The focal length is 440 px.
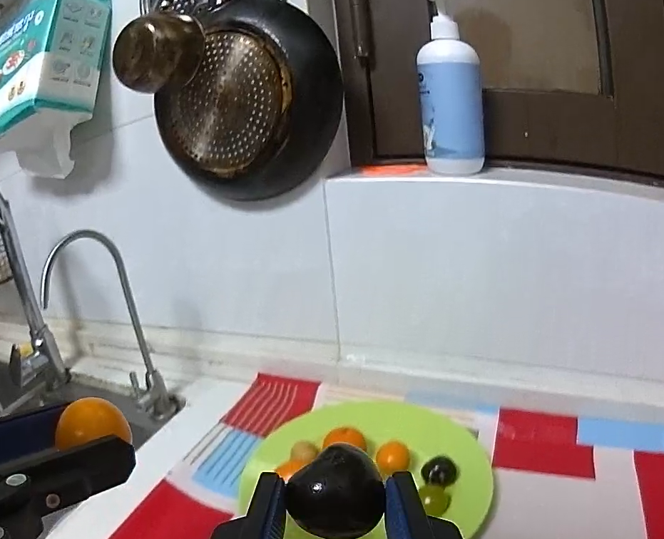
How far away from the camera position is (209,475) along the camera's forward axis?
0.367 metres

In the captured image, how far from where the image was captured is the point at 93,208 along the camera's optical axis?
0.581m

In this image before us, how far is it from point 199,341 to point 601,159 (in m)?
0.533

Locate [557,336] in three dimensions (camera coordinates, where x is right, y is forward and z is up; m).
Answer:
(0.221, 0.388, -0.057)

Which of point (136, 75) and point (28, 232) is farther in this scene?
point (28, 232)

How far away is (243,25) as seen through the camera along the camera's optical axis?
0.368 meters

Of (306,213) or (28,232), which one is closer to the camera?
(306,213)

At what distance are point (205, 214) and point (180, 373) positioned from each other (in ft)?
0.757

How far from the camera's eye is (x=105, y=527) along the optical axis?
1.008 ft

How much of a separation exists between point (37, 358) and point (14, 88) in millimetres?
415

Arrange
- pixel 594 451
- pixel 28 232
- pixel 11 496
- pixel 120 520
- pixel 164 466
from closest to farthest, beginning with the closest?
pixel 11 496 → pixel 120 520 → pixel 594 451 → pixel 164 466 → pixel 28 232

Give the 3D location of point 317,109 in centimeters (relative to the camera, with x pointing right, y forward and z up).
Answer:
(-1.3, 38.8, 14.9)

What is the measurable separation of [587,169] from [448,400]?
0.285 meters

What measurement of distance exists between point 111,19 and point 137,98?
13.4 centimetres

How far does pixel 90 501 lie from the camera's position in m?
0.340

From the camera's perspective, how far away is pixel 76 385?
0.604m

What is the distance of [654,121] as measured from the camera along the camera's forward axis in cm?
34.3

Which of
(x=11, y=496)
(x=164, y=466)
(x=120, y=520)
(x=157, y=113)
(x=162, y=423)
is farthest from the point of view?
(x=162, y=423)

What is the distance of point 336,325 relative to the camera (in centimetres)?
48.4

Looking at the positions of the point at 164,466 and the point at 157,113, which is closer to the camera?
the point at 164,466

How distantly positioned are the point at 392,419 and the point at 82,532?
0.325 m

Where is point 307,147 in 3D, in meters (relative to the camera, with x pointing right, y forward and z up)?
(-0.023, 0.406, 0.116)

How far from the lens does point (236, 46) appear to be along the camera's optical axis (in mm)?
375
